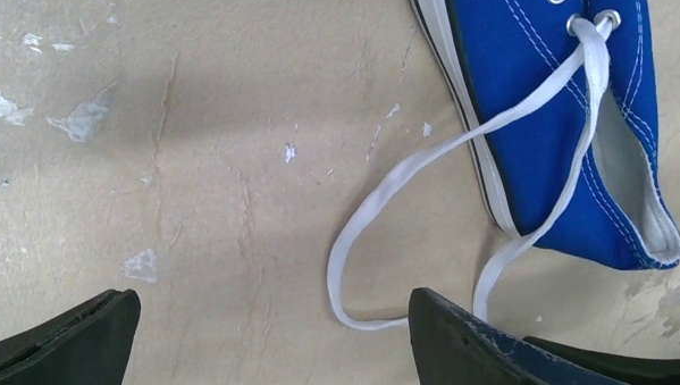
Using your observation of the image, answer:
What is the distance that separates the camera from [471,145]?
0.835 ft

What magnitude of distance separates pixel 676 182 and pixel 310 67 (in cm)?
26.2

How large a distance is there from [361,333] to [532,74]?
0.521 feet

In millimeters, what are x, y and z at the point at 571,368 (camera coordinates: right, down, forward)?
(42, 32, 91)

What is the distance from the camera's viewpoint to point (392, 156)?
0.25 meters

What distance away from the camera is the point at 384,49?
226 mm

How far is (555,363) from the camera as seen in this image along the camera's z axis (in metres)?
0.09

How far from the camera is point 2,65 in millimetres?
171

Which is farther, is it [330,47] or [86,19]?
[330,47]

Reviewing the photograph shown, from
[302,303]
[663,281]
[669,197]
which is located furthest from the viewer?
[663,281]

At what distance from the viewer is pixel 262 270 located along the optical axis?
0.24 meters

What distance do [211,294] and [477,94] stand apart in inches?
6.04

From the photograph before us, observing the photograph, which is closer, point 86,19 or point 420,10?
point 86,19

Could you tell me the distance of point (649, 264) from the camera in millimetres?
229

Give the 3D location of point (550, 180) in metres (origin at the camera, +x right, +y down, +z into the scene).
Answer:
(0.097, -0.006, 0.238)

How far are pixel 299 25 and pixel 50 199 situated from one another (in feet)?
0.41

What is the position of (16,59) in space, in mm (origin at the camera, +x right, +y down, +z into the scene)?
(-120, -49, 171)

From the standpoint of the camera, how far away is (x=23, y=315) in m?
0.20

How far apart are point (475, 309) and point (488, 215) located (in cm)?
6.2

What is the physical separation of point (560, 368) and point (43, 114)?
19.0cm

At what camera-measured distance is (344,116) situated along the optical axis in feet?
0.75

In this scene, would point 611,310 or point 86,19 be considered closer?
point 86,19

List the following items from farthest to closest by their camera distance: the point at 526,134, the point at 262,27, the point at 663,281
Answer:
the point at 663,281, the point at 526,134, the point at 262,27
